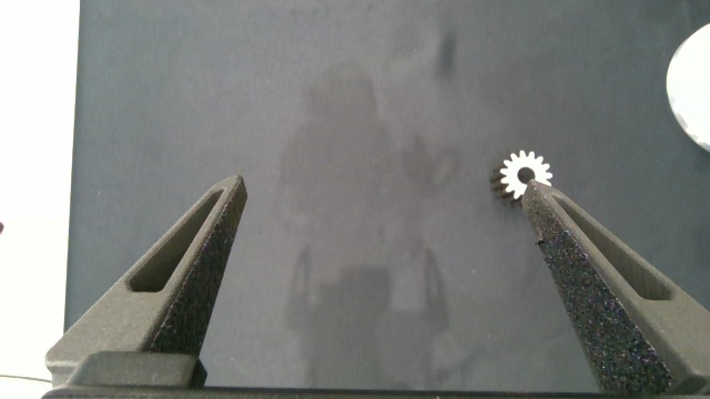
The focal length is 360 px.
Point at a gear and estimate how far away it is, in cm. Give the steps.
Location: (524, 167)
Edges: (493, 190), (542, 162)
Span in pixels = √((542 - 493)² + (190 - 162)²) = 56 px
Physical span ≈ 4.4 cm
Depth = focal length × physical span / span in pixels = 360 × 4.4 / 56 = 28.3 cm
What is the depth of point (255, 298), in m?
0.302
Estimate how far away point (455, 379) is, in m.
0.291
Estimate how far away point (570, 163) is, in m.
0.319
